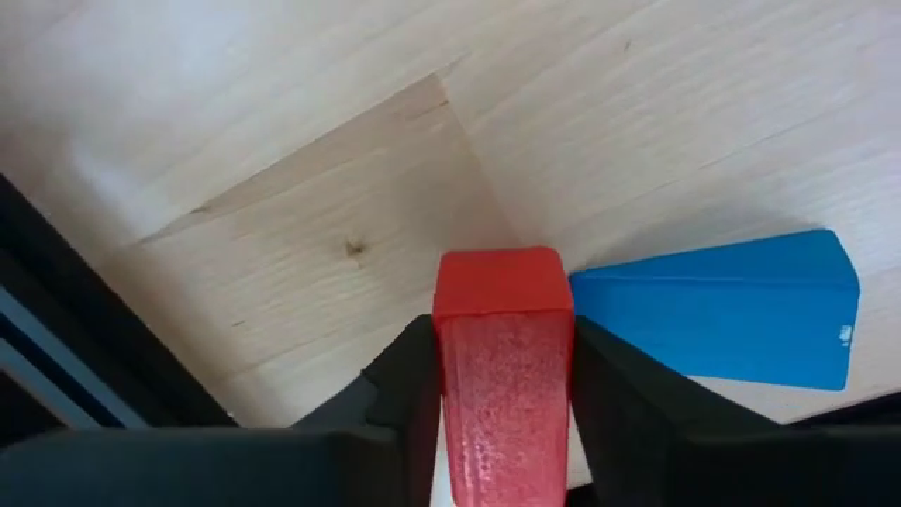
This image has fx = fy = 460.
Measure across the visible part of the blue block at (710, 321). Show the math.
Real size ≈ 3.4 cm
Edge pixels: (705, 374), (719, 247)
Size in the image = √((719 - 705)² + (374 - 247)²) = 128 px
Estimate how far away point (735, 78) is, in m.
0.110
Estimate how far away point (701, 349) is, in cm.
11.6
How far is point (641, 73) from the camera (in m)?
0.109
